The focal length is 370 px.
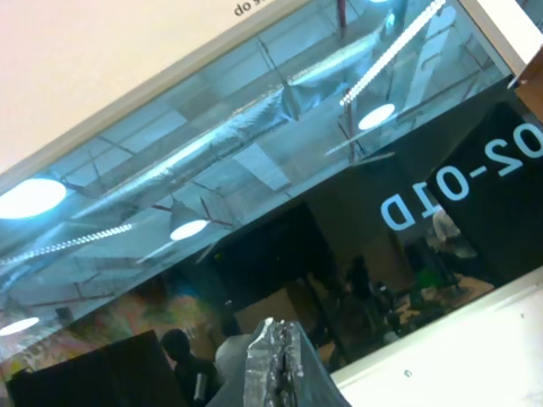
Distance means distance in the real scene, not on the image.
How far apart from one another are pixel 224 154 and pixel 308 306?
56.8 cm

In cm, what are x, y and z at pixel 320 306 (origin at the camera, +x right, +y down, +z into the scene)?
(12.8, 26.7, 94.5)

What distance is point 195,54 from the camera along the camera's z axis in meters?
1.00

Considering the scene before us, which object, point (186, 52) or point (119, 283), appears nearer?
point (186, 52)

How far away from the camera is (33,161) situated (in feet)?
3.53

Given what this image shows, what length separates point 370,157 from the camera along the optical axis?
968mm

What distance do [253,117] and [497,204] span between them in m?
0.75

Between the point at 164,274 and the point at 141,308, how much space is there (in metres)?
0.13

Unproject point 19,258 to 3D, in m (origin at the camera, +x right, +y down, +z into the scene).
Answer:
(-0.924, 0.202, 1.368)

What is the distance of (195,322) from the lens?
113.0 centimetres

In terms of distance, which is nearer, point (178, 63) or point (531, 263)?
point (531, 263)

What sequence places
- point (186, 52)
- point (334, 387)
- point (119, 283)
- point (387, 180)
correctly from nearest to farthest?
point (334, 387), point (387, 180), point (186, 52), point (119, 283)

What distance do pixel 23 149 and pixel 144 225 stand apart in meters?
0.41

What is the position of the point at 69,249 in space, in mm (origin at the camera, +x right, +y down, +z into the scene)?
(-721, 164, 1330)

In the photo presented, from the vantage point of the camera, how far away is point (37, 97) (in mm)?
1083

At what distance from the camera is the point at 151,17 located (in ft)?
3.38

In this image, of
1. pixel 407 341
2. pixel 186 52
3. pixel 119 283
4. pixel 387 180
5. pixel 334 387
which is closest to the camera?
pixel 334 387

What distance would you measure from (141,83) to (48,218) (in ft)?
2.23

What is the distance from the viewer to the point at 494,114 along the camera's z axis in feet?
2.94

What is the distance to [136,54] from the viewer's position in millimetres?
1030

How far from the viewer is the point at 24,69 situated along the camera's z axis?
3.599ft

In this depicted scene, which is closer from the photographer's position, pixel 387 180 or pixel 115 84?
pixel 387 180

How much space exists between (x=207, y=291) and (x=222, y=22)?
775 millimetres
